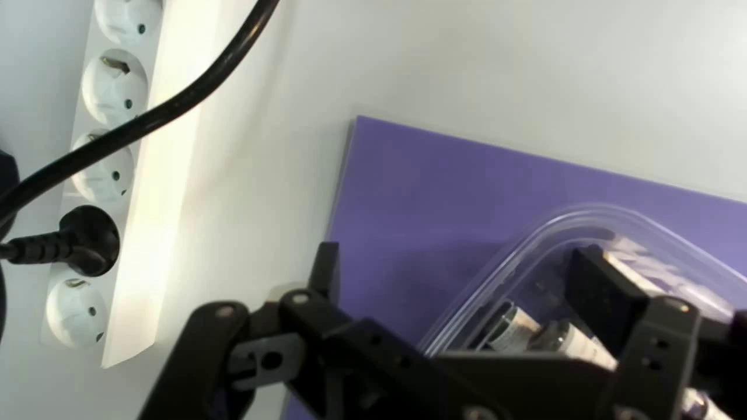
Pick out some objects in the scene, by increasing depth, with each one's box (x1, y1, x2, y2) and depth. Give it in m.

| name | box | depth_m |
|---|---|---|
| small glass vial | [528, 320, 617, 370] | 0.181 |
| small glass vial | [485, 301, 540, 354] | 0.202 |
| black power plug | [8, 205, 120, 277] | 0.223 |
| white power strip | [41, 0, 163, 367] | 0.224 |
| purple mat | [329, 117, 747, 344] | 0.234 |

